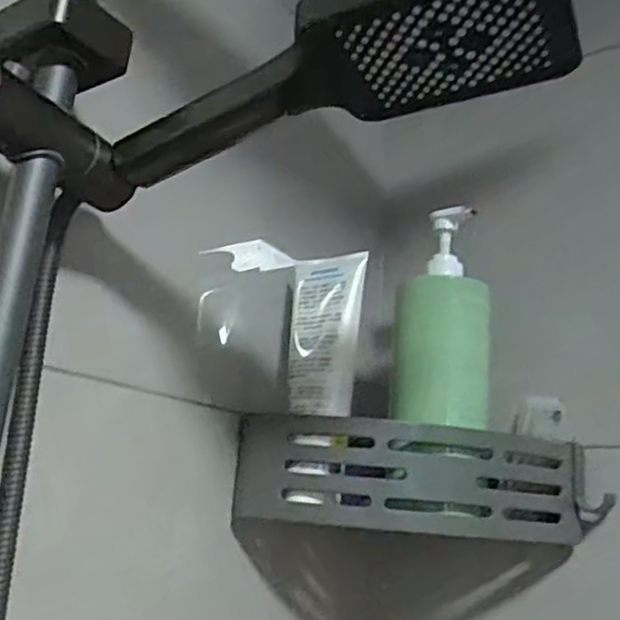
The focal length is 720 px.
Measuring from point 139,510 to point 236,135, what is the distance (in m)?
0.305

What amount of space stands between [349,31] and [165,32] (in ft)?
1.000

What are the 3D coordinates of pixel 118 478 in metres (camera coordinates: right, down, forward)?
(-0.145, 0.127, 0.558)

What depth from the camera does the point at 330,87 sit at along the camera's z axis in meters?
0.389

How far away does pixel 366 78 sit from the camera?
0.386 metres

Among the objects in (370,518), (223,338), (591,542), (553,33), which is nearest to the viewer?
(553,33)

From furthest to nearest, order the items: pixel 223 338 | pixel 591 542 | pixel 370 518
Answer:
pixel 591 542
pixel 223 338
pixel 370 518

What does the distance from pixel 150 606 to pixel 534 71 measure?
461mm

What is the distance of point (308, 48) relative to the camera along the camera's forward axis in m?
0.362

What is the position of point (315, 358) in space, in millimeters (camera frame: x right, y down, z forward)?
(5, 39, 597)

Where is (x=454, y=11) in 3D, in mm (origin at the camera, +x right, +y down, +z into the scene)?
(69, -142, 336)

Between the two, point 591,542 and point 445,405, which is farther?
point 591,542

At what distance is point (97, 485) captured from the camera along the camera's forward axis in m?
0.556

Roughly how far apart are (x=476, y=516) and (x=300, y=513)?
0.136m

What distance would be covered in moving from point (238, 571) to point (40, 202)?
1.131ft

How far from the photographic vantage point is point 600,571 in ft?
2.664

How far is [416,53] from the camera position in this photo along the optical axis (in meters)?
0.367

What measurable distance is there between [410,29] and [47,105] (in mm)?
202

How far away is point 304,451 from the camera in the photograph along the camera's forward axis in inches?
22.74

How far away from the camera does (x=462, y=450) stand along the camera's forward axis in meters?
0.559

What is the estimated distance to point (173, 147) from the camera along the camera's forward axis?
423mm

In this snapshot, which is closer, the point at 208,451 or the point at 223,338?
the point at 208,451
